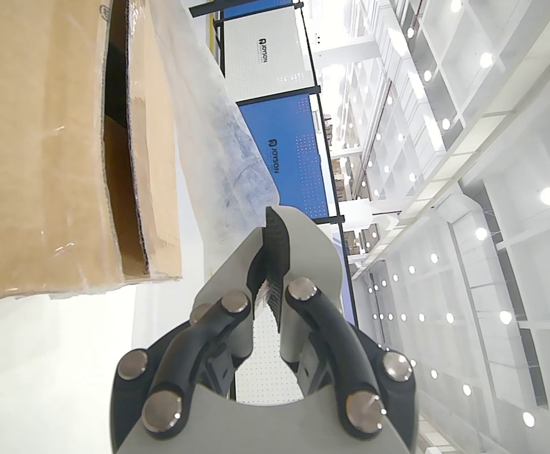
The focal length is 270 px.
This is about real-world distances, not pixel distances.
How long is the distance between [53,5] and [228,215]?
0.442 ft

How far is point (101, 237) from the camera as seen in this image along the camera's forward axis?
0.433ft

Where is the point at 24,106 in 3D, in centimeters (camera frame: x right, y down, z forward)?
(-10.4, -4.9, 10.4)

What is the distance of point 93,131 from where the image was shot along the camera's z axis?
13.4cm

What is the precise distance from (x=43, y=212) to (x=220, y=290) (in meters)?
0.085

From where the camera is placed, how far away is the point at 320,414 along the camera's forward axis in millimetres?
59

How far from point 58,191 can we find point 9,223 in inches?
0.92

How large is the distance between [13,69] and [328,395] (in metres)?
0.161

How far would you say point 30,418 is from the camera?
0.248 meters

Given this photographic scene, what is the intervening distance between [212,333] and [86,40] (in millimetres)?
164

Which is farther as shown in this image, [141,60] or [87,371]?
[87,371]

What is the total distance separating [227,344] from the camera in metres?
0.079

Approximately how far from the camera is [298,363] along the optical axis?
0.089 metres

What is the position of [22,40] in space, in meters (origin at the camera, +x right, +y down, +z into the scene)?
(-0.108, -0.079, 0.104)

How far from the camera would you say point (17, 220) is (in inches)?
3.98

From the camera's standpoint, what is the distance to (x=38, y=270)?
0.354 ft

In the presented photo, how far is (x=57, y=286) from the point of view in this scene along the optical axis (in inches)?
4.48

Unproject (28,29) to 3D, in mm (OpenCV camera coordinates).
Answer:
(-109, -86, 107)

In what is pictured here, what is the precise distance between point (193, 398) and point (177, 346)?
14mm

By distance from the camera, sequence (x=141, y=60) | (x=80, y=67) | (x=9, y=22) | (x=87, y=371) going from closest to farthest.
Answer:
(x=9, y=22)
(x=80, y=67)
(x=141, y=60)
(x=87, y=371)

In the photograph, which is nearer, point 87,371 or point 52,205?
point 52,205

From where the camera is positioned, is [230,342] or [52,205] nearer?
[230,342]

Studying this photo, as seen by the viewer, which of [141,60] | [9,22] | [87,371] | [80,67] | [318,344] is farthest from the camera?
[87,371]
